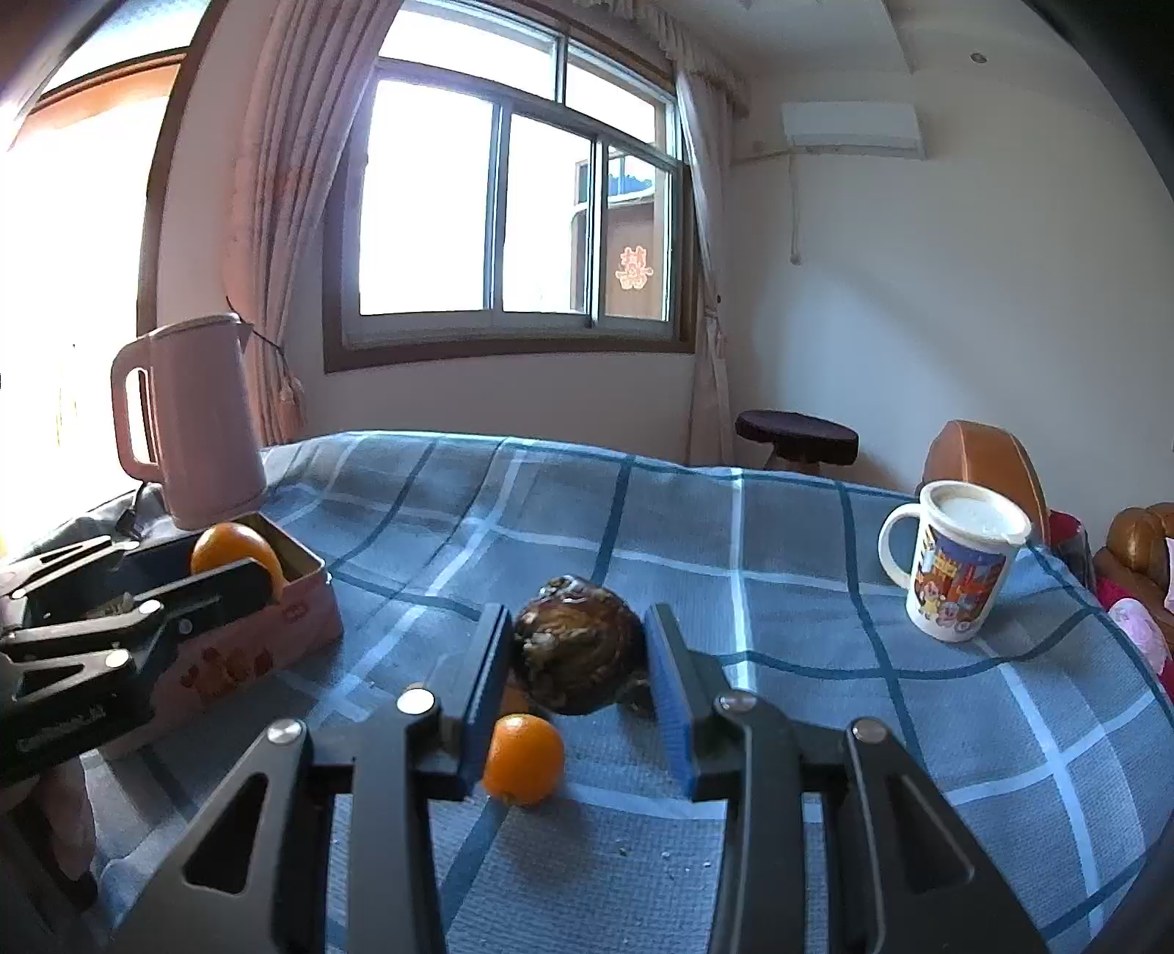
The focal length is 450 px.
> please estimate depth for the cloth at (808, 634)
Maybe 10.3 in.
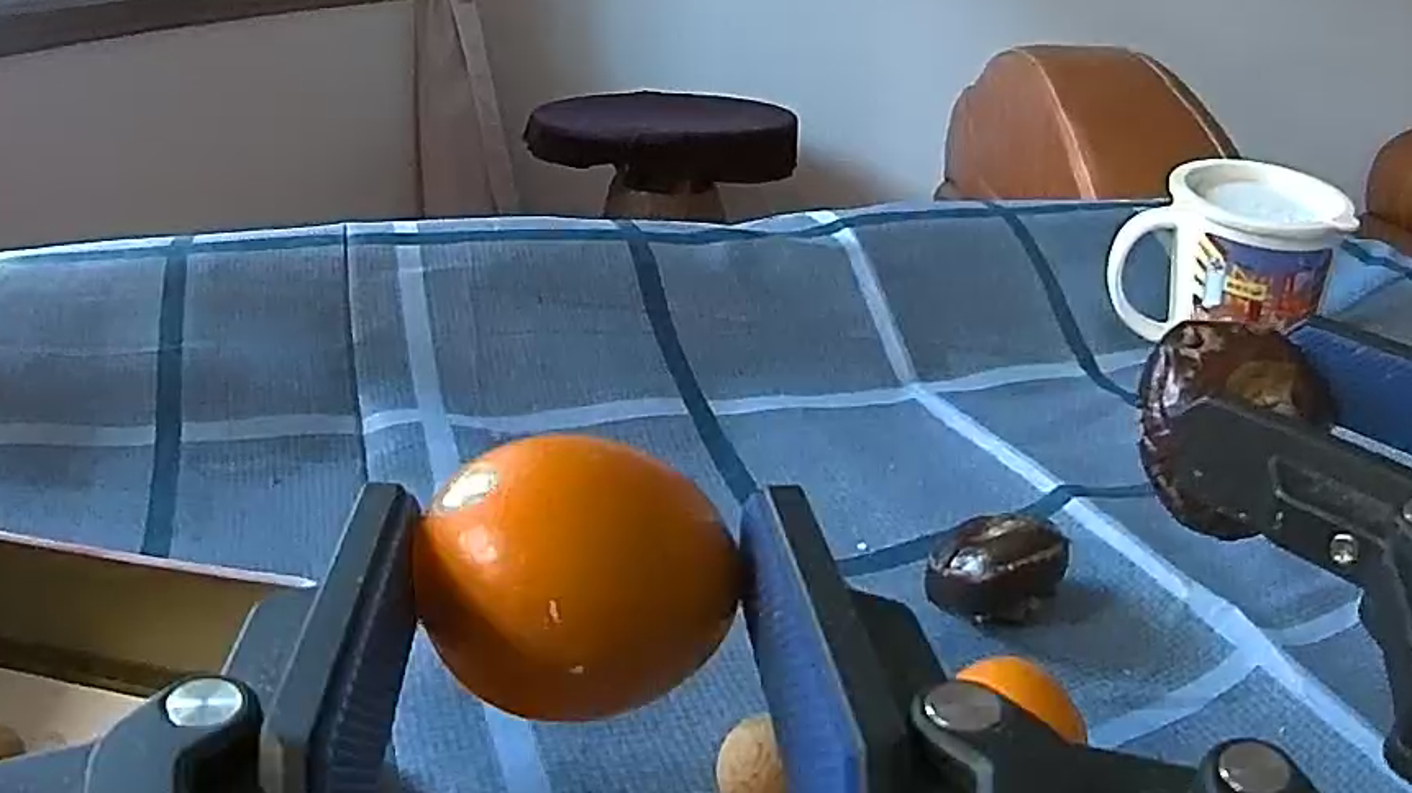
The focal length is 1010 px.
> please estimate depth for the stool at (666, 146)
Maybe 84.6 in.
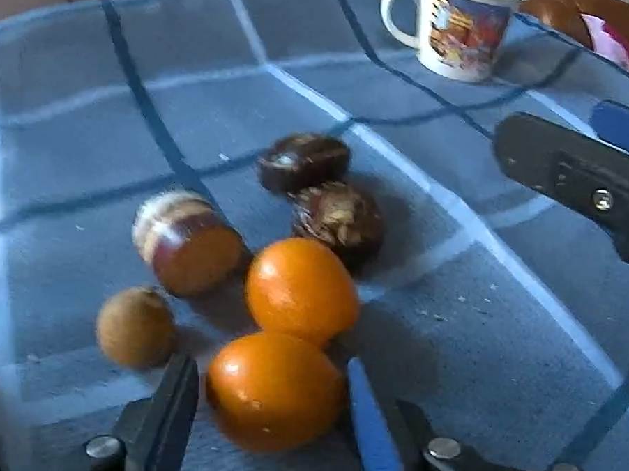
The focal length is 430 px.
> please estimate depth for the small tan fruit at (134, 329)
Maybe 5.1 in.
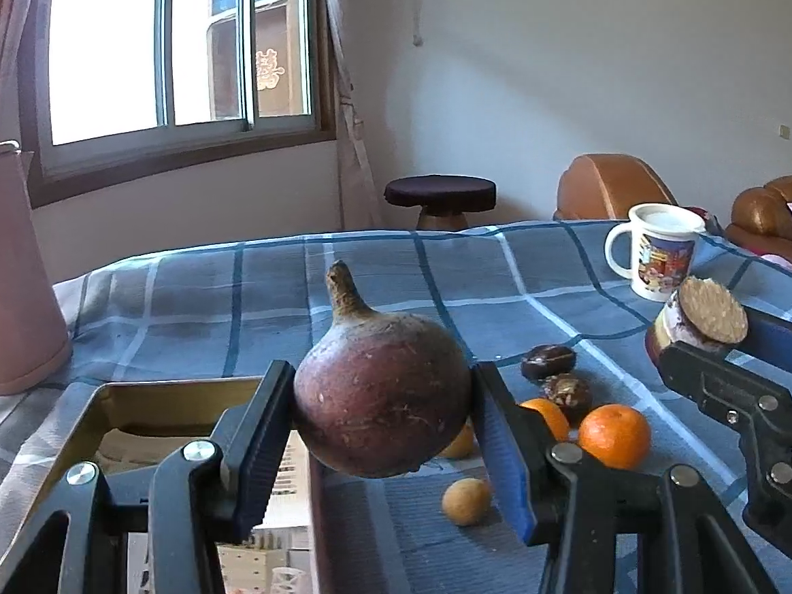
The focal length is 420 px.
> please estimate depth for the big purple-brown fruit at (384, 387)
Maybe 3.6 in.
